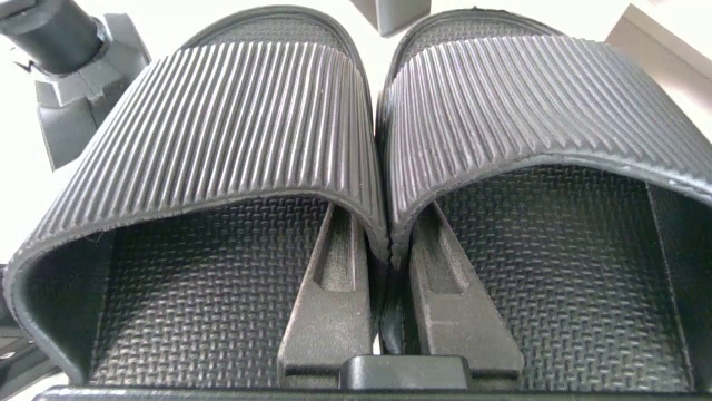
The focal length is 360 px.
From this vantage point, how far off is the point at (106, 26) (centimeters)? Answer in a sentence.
From the viewpoint of this photo, the point at (106, 26) is 37 cm away.
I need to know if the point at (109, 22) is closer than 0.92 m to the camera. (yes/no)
yes
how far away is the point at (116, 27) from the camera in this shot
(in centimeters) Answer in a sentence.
The point at (116, 27) lies at roughly 37 cm from the camera.
